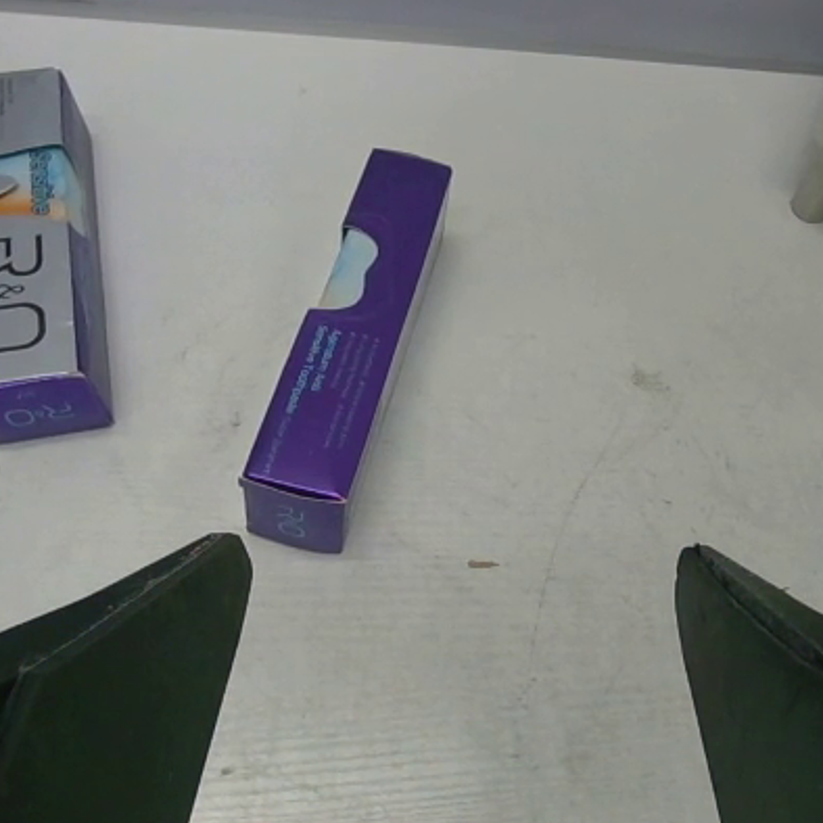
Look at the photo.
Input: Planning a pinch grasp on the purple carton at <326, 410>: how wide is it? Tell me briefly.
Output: The purple carton at <326, 410> is approximately 0.042 m in width.
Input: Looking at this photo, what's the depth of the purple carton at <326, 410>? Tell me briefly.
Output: From the lens, the purple carton at <326, 410> is about 0.310 m away.
